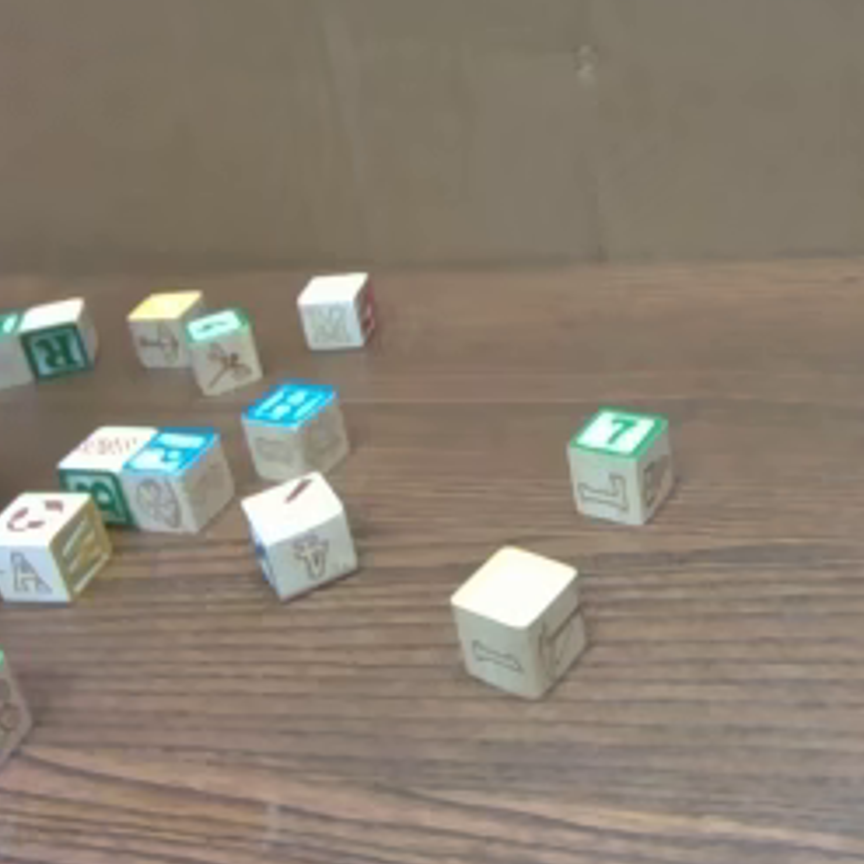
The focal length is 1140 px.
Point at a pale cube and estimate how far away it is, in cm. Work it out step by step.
Pixel: (515, 606)
Edges: (470, 673), (571, 571)
Size in the image = √((571 − 470)² + (673 − 571)²) = 144 px
True size ≈ 4.6 cm
Distance from the camera = focal length × true size / size in the image = 1140 × 4.6 / 144 = 36.4 cm
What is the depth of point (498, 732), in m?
0.34
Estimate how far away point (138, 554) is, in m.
0.45
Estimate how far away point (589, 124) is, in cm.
62.3
